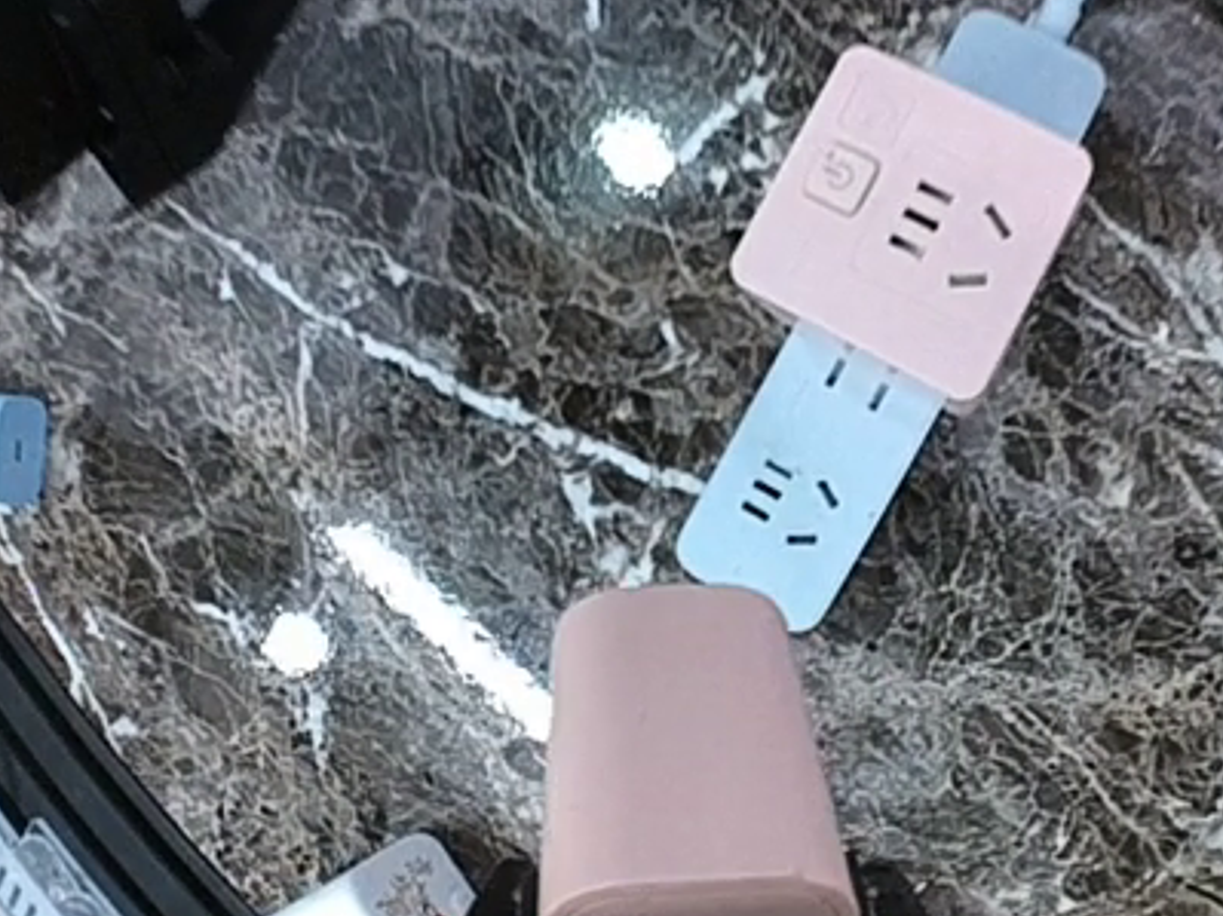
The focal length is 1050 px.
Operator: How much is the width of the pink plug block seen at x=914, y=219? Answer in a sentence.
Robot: That'd be about 58 mm.
